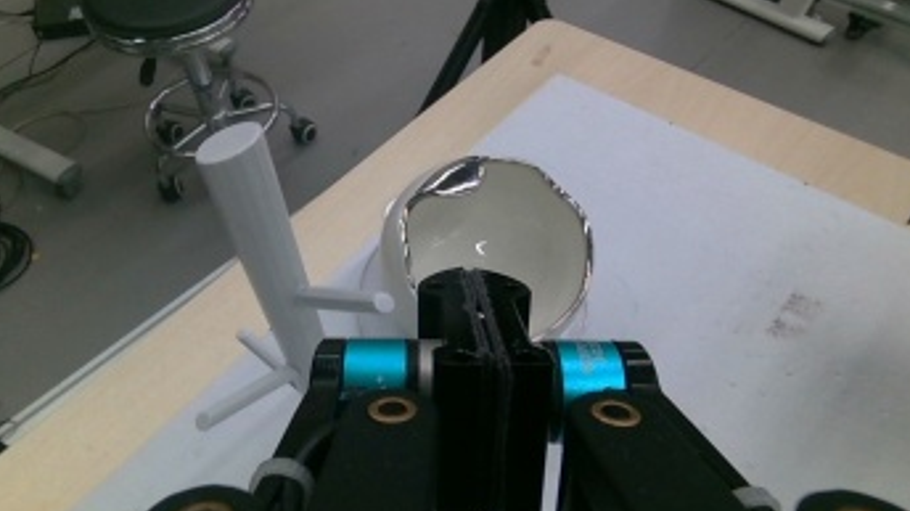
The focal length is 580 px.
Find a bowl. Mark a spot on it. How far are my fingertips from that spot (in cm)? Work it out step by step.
Where the fingertips would meet: pixel (461, 329), depth ≈ 11.4 cm
Bowl: pixel (485, 218), depth ≈ 39.4 cm
Ahead = object depth − fingertip depth = 39.4 − 11.4 = 28.0 cm
Right of the fingertips ≈ 4.0 cm
Down from the fingertips ≈ -5.7 cm
Straight-line distance = √(ahead² + right² + down²) = √(28.0² + 4.0² + (-5.7)²) = 28.9 cm
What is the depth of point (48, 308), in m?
1.235
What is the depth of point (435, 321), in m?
0.118
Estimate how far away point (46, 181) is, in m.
1.438
